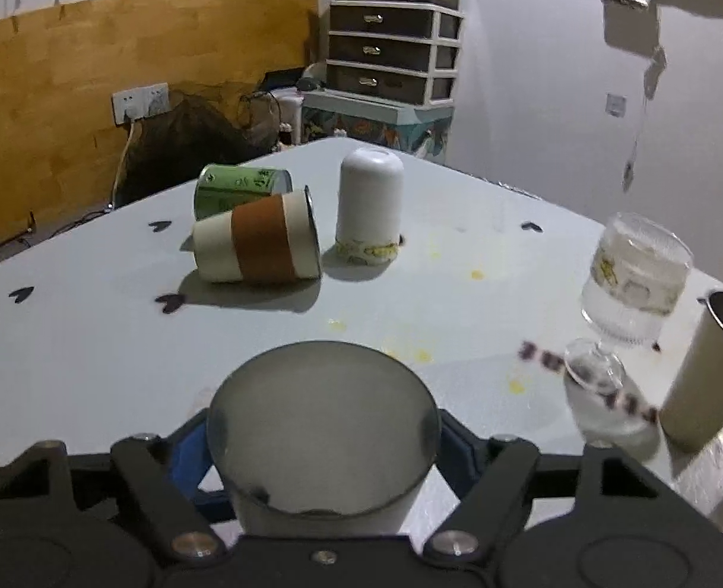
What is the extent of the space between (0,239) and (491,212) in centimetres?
104.8

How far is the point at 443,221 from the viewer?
20.44 inches

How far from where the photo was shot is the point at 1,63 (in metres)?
0.630

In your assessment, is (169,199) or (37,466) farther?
(169,199)

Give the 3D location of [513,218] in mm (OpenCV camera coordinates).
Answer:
(199, -99, 548)

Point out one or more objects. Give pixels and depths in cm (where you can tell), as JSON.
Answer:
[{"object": "stemmed glass", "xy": [621, 300]}, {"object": "steel tumbler", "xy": [721, 370]}, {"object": "white inverted cup", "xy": [372, 205], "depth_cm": 39.4}, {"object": "green can", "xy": [238, 187], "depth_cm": 40.5}, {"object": "brown-banded paper cup", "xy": [260, 246], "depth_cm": 34.6}]

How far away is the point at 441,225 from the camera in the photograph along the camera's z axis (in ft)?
1.663

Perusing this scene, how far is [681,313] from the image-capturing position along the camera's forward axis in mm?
401

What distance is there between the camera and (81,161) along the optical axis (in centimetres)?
90.8

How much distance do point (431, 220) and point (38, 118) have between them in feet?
3.043

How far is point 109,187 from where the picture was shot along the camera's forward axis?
39.44 inches

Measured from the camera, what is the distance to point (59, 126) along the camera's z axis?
2.694 ft

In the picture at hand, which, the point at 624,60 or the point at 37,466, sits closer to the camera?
the point at 37,466

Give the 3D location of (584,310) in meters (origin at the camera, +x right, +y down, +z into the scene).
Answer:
(0.164, 0.011, 0.296)

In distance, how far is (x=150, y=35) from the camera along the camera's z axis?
913 mm

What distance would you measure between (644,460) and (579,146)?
1.033 meters

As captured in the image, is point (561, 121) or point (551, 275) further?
point (561, 121)

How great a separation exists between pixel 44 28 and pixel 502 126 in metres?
1.227
